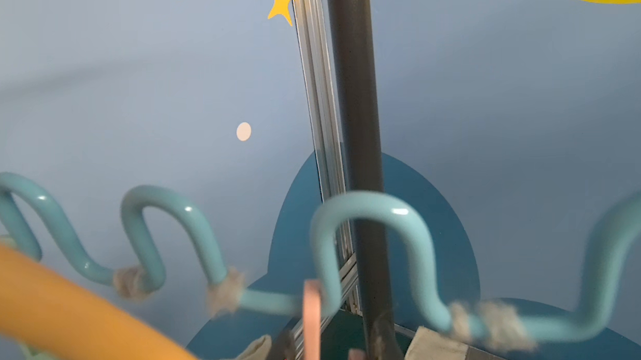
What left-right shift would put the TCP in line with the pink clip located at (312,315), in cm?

left by 0.4 cm

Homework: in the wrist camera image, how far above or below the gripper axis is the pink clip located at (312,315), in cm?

up by 1.1 cm

